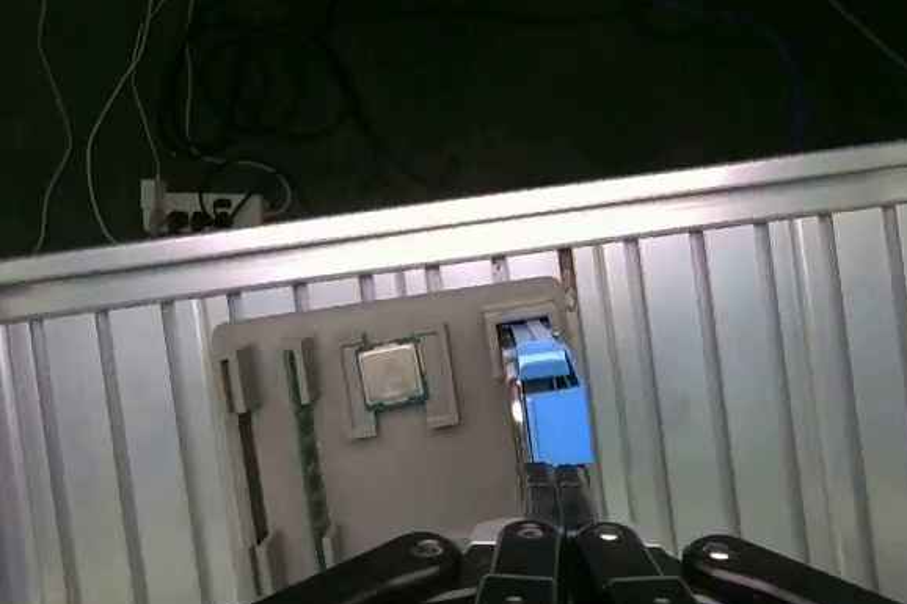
Scanning the photo from the right edge inward, does the disk show up earlier than the square silver processor chip seen at (388, 375)?
yes
Suppose the square silver processor chip seen at (388, 375) were placed in the disk's spot. Would it appear larger in the camera image than it does now?
yes
For a viewer looking at a mirror reflection of this photo, which item sits on the right-hand side, the disk or the square silver processor chip seen at (388, 375)?
the square silver processor chip
Suppose a radar at the camera lens pinged once. Would the echo off the disk arrive before the echo off the square silver processor chip seen at (388, 375)?
yes
